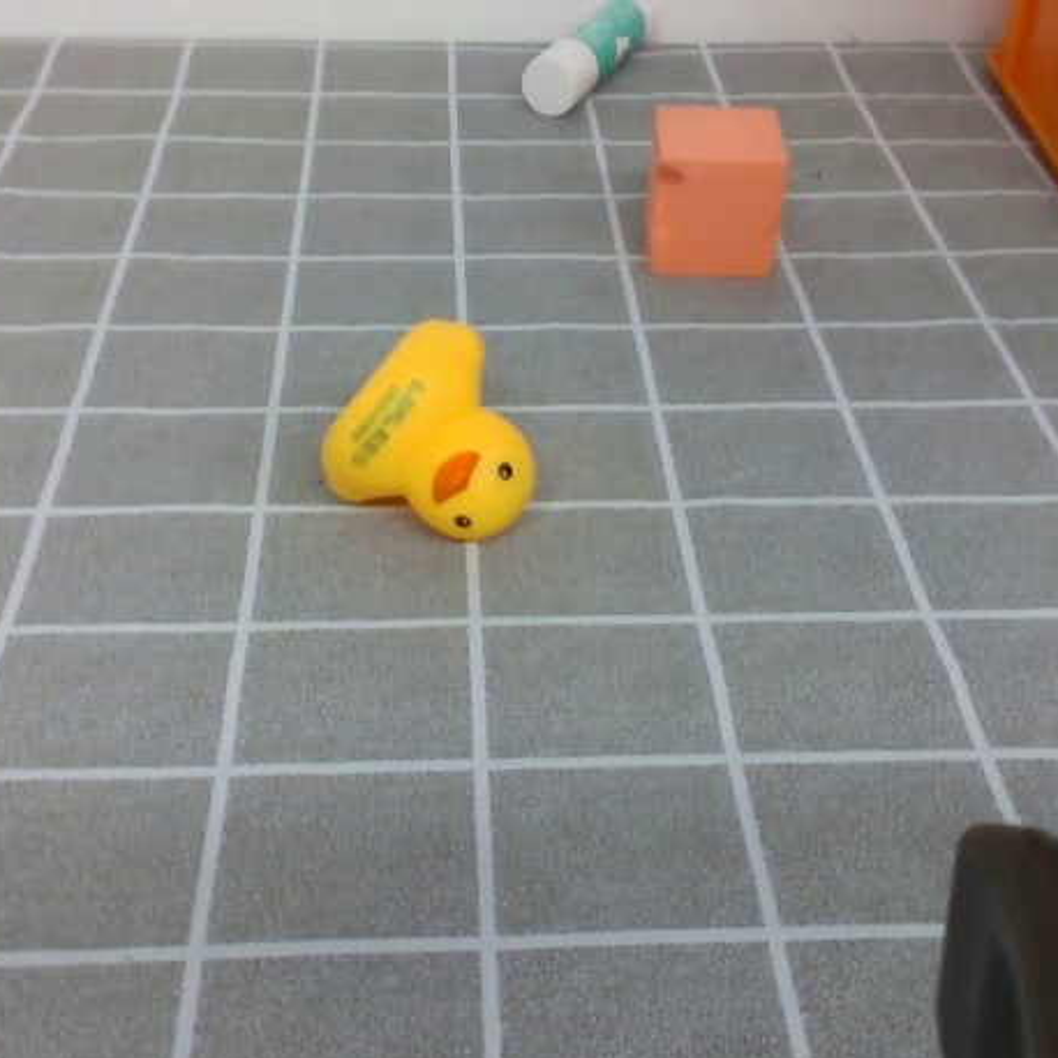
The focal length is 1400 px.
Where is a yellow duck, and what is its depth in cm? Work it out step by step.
Pixel: (416, 437)
Edges: (368, 382), (524, 510)
Span in pixels = √((524 − 368)² + (510 − 382)²) = 202 px
True span ≈ 4.5 cm
Distance = focal length × true span ÷ span in pixels = 1400 × 4.5 ÷ 202 = 31.2 cm
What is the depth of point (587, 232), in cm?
43.2
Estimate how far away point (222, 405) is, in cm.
35.9
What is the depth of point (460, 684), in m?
0.29
